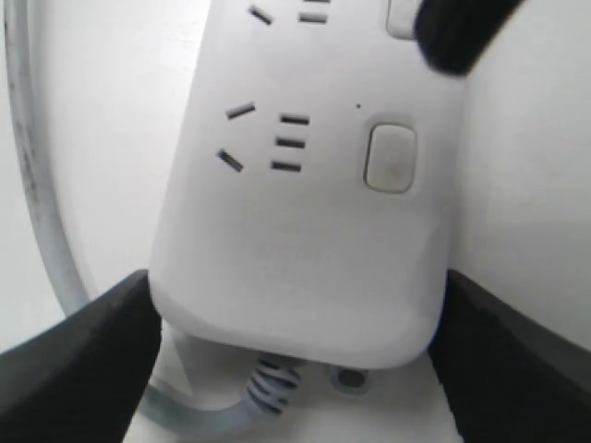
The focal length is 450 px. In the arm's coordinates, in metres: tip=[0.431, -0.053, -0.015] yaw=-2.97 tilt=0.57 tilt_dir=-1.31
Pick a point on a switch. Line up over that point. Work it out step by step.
Switch: pixel (391, 166)
Where the gripper would land: (300, 322)
Error right in the picture: about 0.023 m
Error up in the picture: about 0.037 m
Picture right, in the arm's axes = (cos(yaw), sin(yaw)) = (cos(-2.97), sin(-2.97)) = (-0.985, -0.171)
Picture up, in the arm's axes = (-sin(yaw), cos(yaw)) = (0.171, -0.985)
Move = error right * picture right + error up * picture up = 0.023 * (-0.985, -0.171) + 0.037 * (0.171, -0.985) = (-0.016, -0.040) m
Target = tip + move = (0.431, -0.053) + (-0.016, -0.040) = (0.415, -0.093) m
Length of the move = sqrt((-0.016)^2 + (-0.040)^2) = 0.043 m
Lined up to begin with (within 0.02 m)? 0.043 >= 0.02, so no
